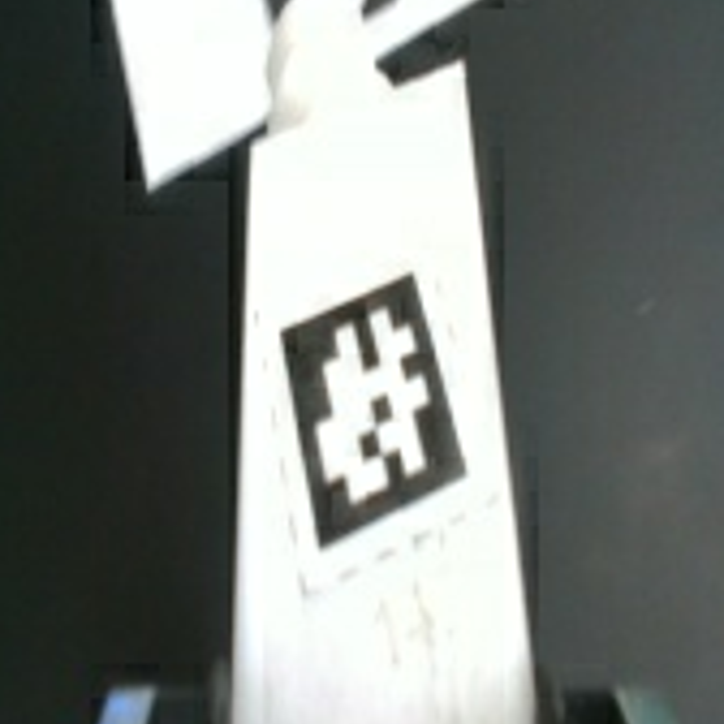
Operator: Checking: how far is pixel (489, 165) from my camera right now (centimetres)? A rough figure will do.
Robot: Around 24 cm.
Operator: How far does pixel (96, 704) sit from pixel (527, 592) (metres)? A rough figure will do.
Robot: 0.12 m or so.
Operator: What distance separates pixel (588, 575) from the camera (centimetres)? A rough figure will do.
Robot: Approximately 19 cm.
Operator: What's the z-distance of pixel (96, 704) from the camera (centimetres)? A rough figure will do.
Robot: 18 cm, roughly.
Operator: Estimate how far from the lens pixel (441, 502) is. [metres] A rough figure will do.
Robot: Roughly 0.09 m from the viewpoint.
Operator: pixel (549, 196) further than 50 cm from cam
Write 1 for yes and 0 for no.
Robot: 0
